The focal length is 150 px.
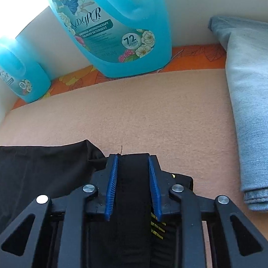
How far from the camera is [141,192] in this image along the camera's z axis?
0.350 ft

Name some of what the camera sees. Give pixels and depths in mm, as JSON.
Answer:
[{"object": "pants", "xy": [35, 175], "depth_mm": 200}, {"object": "black waistband", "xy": [132, 187], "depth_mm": 109}]

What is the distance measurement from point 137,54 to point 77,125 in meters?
0.142

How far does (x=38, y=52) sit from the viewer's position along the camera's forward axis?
30.3 centimetres

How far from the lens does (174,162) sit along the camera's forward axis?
0.141m

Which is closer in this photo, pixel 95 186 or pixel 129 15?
pixel 95 186

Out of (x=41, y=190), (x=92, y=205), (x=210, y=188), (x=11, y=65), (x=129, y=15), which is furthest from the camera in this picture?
(x=11, y=65)

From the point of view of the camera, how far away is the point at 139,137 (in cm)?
17.2

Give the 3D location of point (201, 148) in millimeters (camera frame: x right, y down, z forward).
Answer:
(65, 15, 137)

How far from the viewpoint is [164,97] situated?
188 mm

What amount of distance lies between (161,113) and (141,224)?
0.123 meters

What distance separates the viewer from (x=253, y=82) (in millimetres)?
104

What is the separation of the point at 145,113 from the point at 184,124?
52 mm

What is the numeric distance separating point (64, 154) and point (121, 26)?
18.7cm

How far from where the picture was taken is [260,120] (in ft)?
0.294

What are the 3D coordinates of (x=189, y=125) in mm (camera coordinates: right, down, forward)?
(59, -8, 155)

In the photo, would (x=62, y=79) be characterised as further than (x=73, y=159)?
Yes

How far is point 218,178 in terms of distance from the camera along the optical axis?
0.117 m
